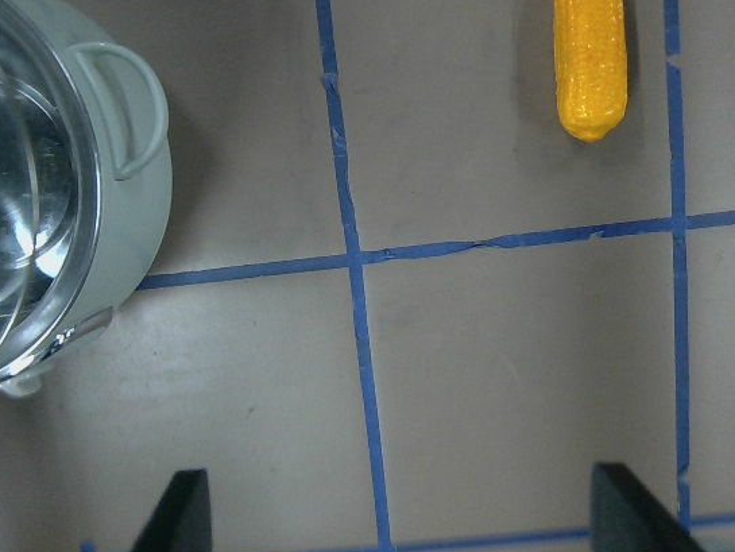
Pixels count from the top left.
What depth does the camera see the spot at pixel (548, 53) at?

about 431 millimeters

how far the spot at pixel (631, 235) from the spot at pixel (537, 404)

about 145 millimeters

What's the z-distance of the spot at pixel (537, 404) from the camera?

about 485 millimeters

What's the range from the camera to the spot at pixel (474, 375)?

about 481 millimeters

